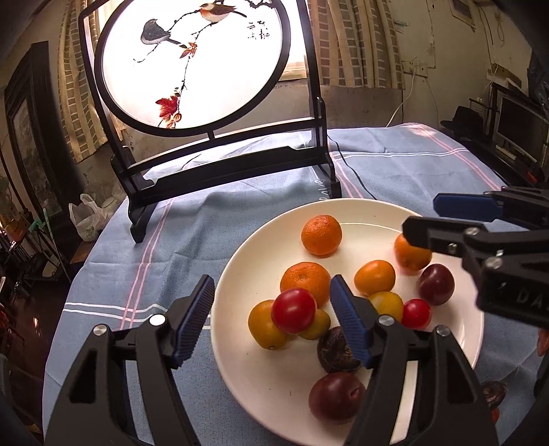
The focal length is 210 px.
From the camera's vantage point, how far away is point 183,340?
0.232 feet

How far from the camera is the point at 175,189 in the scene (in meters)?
0.34

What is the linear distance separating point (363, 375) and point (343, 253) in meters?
0.13

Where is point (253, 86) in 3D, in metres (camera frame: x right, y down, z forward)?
(-0.026, -0.204, 0.259)

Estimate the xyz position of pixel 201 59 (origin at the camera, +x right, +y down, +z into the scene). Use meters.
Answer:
(-0.098, -0.234, 0.216)

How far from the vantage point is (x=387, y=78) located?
634mm

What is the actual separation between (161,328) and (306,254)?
0.18 metres

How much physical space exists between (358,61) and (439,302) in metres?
0.87

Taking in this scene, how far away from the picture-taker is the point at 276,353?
0.15 m

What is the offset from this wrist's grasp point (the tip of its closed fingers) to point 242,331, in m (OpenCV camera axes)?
(-0.025, 0.057, 0.036)

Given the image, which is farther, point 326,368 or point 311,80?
point 311,80

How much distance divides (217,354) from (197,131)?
0.956 feet

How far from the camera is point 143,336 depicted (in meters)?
0.06

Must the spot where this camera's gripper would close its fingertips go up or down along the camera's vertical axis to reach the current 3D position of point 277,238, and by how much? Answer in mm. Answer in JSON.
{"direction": "up", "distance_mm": 21}

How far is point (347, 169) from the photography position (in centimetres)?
36.6

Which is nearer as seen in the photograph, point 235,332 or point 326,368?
point 326,368

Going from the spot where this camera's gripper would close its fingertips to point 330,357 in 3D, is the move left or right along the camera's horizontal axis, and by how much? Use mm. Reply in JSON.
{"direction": "right", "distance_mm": 43}

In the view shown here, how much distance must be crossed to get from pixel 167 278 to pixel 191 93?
254 millimetres

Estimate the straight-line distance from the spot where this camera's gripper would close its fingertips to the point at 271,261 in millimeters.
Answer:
90

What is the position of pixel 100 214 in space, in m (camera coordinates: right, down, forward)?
(-0.853, -0.054, 0.794)

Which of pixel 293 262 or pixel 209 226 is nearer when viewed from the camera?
pixel 293 262

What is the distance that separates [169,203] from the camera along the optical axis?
368 mm

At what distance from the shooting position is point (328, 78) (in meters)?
0.69

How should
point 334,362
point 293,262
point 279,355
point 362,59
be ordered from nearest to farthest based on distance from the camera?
point 334,362 < point 279,355 < point 293,262 < point 362,59

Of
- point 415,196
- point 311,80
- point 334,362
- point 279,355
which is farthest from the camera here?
point 415,196

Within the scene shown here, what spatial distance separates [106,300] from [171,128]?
271mm

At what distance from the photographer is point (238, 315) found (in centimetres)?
17.6
